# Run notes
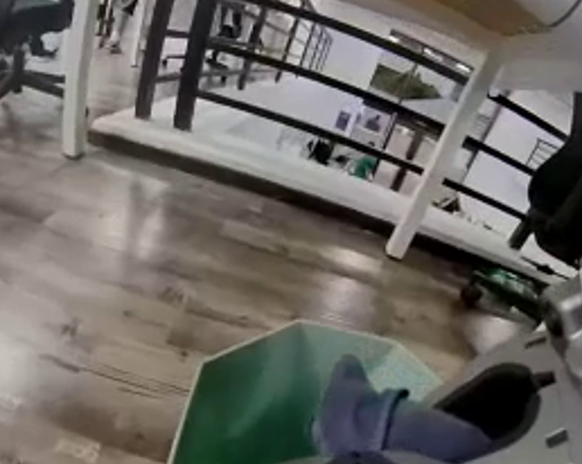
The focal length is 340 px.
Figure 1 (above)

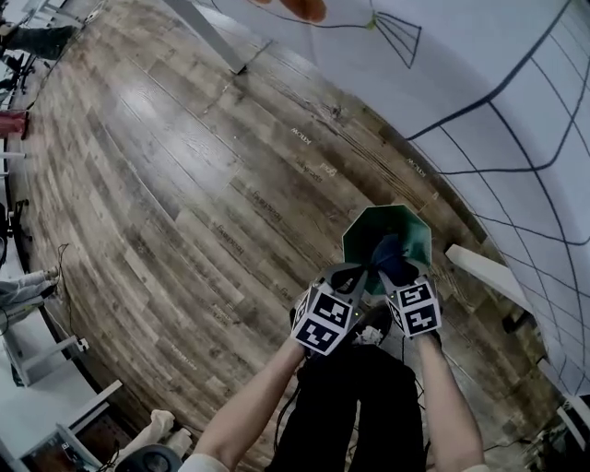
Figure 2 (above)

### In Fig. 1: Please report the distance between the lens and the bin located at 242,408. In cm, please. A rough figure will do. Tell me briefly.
Somewhere near 26 cm.

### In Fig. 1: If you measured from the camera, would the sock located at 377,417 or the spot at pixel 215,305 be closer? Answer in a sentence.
The nearer one is the sock located at 377,417.

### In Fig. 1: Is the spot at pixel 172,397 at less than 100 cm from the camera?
yes

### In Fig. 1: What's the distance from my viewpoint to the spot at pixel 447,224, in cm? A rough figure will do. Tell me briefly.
120 cm or so.

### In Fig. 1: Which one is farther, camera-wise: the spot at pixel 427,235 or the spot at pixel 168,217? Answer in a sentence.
That's the spot at pixel 427,235.

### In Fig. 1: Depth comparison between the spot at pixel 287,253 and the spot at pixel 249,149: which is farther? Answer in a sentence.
That would be the spot at pixel 249,149.

